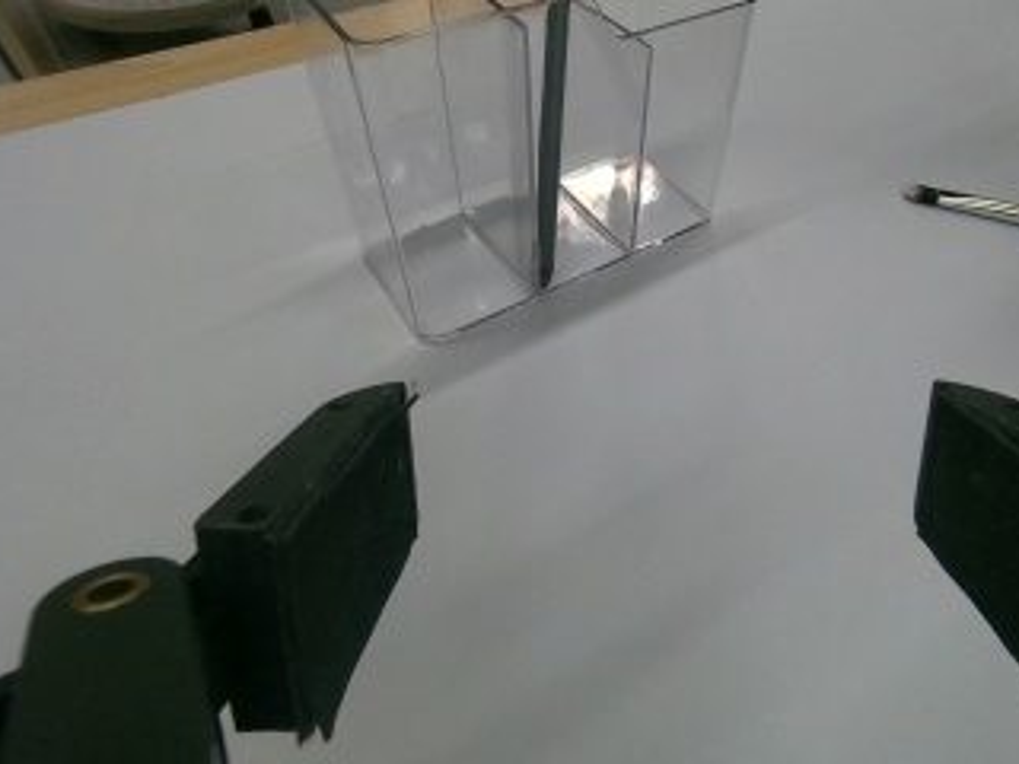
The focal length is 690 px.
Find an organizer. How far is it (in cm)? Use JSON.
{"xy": [527, 119], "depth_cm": 19.2}
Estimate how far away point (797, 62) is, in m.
0.365
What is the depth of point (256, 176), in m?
0.289
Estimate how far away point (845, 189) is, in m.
0.295
